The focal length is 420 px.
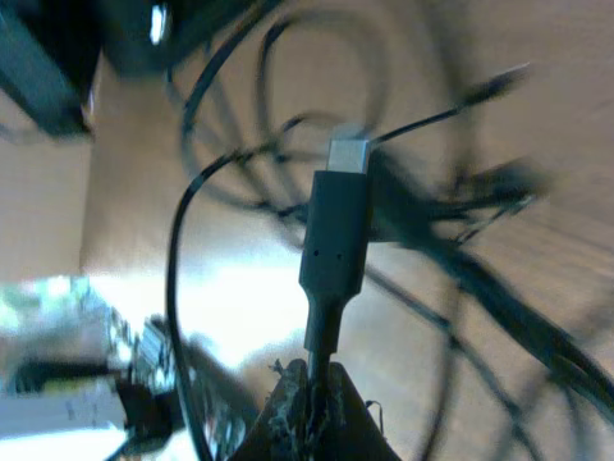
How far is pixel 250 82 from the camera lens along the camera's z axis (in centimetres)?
55.2

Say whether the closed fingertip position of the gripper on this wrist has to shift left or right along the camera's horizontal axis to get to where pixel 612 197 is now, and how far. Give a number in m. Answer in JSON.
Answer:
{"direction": "right", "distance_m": 0.213}

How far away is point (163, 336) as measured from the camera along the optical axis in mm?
683

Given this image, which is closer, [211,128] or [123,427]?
[123,427]

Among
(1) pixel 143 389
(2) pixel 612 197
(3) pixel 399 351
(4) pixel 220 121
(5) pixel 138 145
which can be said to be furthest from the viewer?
(5) pixel 138 145

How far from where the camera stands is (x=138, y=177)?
2.525ft

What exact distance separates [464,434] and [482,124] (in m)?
0.270

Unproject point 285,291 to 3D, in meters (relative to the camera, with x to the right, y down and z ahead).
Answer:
(-0.025, 0.074, 0.510)

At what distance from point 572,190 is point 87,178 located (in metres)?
0.935

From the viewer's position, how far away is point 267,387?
0.535 meters

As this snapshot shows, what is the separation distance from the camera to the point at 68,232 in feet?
3.088

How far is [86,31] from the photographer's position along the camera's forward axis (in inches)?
5.62

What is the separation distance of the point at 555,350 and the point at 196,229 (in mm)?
499

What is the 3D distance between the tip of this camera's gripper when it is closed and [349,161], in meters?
0.056

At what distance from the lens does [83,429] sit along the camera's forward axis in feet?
1.387

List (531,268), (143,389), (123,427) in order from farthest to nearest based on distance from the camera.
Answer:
(143,389) > (123,427) > (531,268)

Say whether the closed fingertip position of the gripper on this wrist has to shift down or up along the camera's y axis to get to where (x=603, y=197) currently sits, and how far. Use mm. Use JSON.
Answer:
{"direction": "up", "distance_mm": 58}

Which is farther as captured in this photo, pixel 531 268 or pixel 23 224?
pixel 23 224

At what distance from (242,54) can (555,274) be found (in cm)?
46.3

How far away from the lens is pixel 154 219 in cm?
73.1

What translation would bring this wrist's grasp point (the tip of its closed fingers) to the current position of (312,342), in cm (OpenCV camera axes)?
(-0.2, -0.9, 0.2)

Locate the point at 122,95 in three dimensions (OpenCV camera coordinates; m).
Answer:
(-0.357, -0.262, 0.812)

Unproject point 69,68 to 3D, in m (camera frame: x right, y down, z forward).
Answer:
(-0.078, -0.053, 0.138)

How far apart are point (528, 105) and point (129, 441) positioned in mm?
525

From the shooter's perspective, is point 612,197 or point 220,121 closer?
point 612,197

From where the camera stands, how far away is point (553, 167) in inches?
12.16

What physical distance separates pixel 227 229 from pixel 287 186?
13.3 cm
